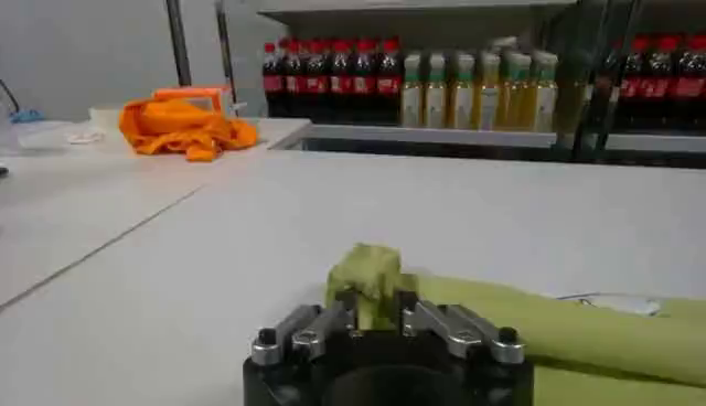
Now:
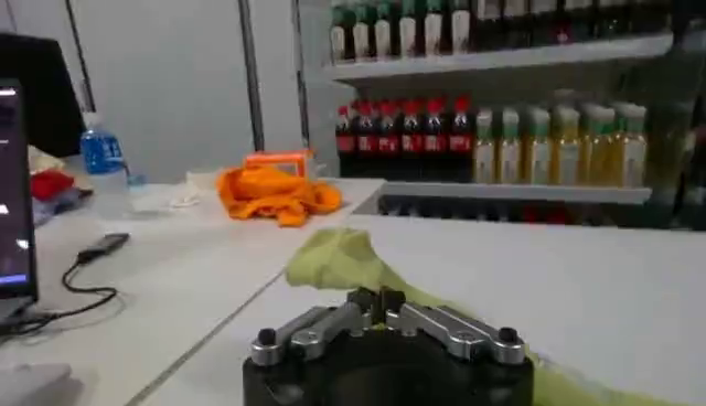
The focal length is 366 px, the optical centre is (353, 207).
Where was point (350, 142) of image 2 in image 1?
[277, 82]
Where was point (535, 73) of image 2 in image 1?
[465, 18]
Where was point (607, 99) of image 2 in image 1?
[525, 47]
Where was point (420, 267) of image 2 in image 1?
[323, 195]
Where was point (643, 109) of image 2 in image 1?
[555, 58]
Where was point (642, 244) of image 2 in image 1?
[529, 174]
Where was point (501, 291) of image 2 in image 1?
[394, 213]
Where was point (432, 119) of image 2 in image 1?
[361, 61]
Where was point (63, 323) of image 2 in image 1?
out of view
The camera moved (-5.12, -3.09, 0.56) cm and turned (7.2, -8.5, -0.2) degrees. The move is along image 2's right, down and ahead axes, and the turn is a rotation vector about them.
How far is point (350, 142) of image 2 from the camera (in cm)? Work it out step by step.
Match in image 1: (277, 82)
Lens distortion: small
With the camera's turn undone = (277, 82) rotated by (-7.2, 8.5, 0.2) degrees = (334, 133)
Disparity in x = 334 - 350 = -16 px
Pixels from centre = 334 - 353 = -19 px
Depth = (focal length * move right - pixels from centre * move ahead) / disparity = (366 * (-5.12) - (-19) * 0.56) / (-16) = (-1873.92 - (-10.64)) / (-16) = -1863.28 / (-16) = 116.5 cm
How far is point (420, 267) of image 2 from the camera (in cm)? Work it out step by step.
Match in image 1: (323, 195)
Lens distortion: small
With the camera's turn undone = (323, 195) rotated by (-7.2, 8.5, 0.2) degrees = (377, 241)
Disparity in x = 377 - 420 = -43 px
Pixels from centre = 377 - 353 = 24 px
Depth = (focal length * move right - pixels from centre * move ahead) / disparity = (366 * (-5.12) - 24 * 0.56) / (-43) = (-1873.92 - 13.44) / (-43) = -1887.36 / (-43) = 43.9 cm
